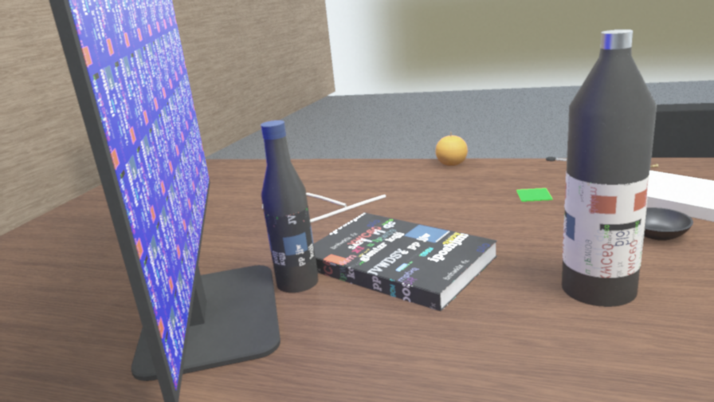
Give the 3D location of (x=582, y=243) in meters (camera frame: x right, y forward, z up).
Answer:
(0.263, 0.642, -0.050)

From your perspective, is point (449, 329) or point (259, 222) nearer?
point (449, 329)

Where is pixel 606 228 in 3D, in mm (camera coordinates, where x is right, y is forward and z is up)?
(281, 620, -31)

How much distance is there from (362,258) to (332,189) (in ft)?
1.21

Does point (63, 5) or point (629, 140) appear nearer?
point (63, 5)

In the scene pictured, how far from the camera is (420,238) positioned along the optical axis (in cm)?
81.7

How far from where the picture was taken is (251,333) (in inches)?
26.01

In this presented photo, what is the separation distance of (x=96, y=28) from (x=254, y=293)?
444 millimetres

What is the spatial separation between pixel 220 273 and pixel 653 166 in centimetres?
82.6

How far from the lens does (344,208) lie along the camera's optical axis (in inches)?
39.79

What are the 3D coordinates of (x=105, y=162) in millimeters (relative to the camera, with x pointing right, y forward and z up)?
(-162, 355, 25)

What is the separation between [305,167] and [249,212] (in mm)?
260

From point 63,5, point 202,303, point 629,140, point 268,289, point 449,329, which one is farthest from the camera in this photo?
point 268,289

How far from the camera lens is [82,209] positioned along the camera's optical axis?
1165mm

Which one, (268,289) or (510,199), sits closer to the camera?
(268,289)

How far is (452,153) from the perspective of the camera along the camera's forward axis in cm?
115.0

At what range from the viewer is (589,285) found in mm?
655

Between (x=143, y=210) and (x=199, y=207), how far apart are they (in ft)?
1.08

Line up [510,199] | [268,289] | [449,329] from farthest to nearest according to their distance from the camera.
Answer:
[510,199], [268,289], [449,329]

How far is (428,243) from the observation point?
2.624ft

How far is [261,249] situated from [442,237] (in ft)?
0.97

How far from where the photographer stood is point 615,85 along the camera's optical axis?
57.5cm

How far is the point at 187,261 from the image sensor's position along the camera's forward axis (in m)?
0.58
